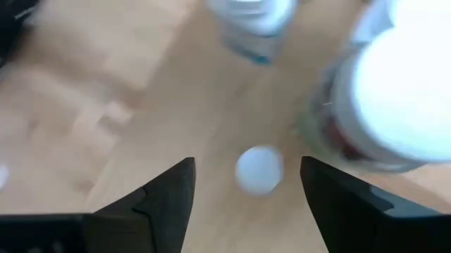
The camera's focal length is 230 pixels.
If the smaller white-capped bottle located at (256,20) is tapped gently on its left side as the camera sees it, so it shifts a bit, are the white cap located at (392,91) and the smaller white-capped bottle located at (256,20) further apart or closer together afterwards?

Closer together

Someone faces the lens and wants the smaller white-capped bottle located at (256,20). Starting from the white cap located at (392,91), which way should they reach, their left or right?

Right

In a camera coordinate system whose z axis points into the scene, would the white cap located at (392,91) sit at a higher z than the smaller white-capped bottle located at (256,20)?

No

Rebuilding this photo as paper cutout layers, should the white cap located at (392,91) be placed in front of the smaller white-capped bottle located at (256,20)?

Yes

